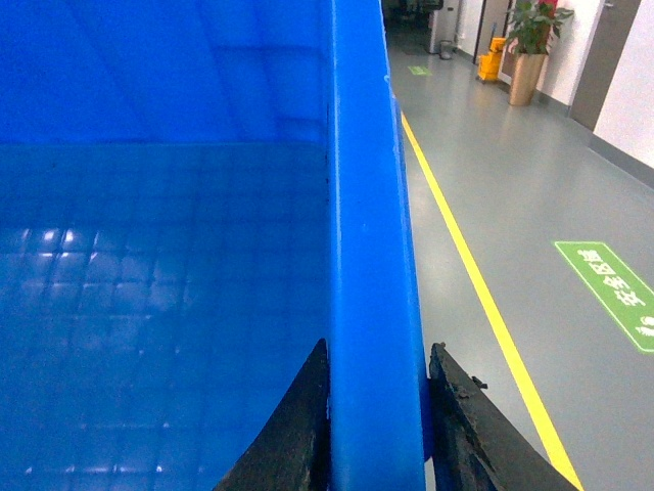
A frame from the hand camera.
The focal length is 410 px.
depth of pixel <64, 318>
a) 19.8 inches b) 41.7 inches c) 87.8 inches d) 9.4 inches
d
How much farther from the camera is pixel <117, 49> than pixel <387, 465>?
a) 5.7 inches b) 2.0 inches c) 3.4 inches
a
Less than 26 inches between the lens and pixel <286, 130>?
a) Yes b) No
a
Does the camera see pixel <332, 304> from a shorter distance than pixel <46, 325>?
a) No b) Yes
b
What is the distance between pixel <64, 318> and pixel <332, 304>, measured point to point?
a) 8.9 inches b) 5.2 inches
a
If I'm looking through this camera, how far away is pixel <98, 108>?
a) 16.5 inches b) 10.2 inches
b
